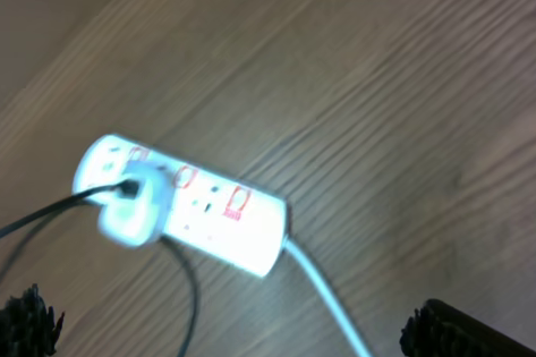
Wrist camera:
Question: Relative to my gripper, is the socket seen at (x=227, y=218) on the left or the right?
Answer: left

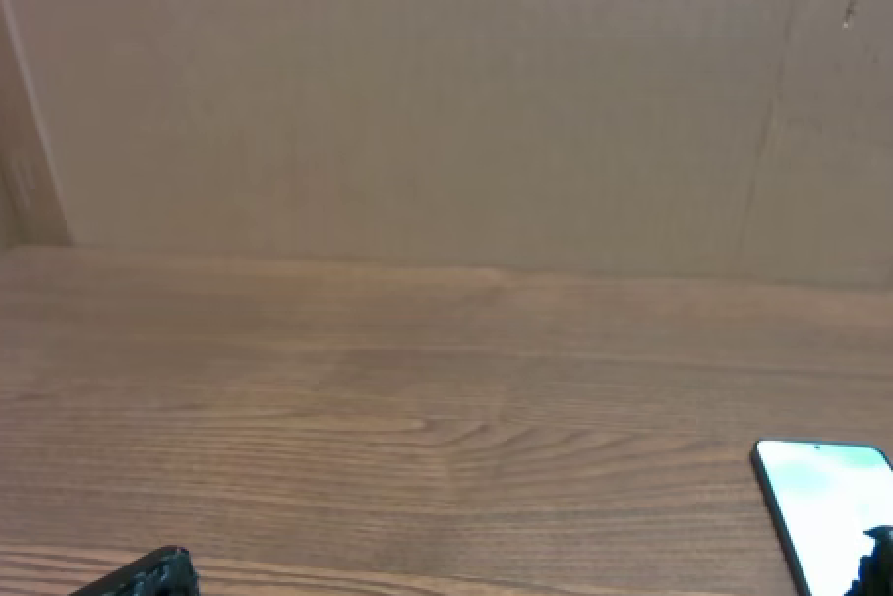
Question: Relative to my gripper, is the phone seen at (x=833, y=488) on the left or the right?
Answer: right

